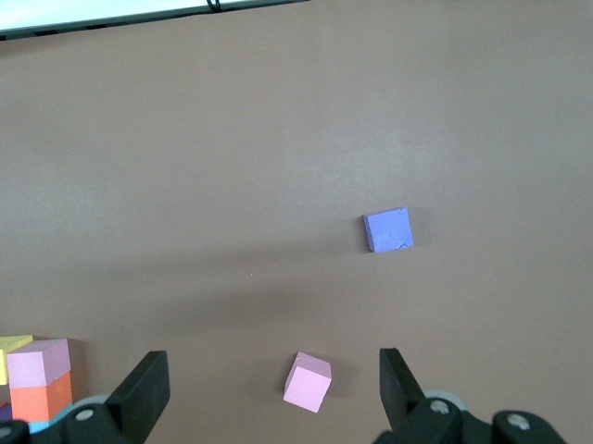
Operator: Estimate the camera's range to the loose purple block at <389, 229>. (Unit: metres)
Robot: 0.545 meters
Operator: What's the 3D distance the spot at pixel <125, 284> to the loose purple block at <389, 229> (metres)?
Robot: 0.464 meters
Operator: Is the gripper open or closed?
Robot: It is open.
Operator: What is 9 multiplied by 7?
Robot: Nine multiplied by seven is 63.
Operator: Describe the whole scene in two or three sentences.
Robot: Several colourful blocks rest on a plain, greyish-brown surface, with some grouped together at the lower left and others lying apart. Two dark gripper fingers reach in from the bottom edge. A bright strip with a dark border crosses the top left corner.
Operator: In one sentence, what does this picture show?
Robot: A robot gripper's view of coloured blocks on a plain brownish surface.
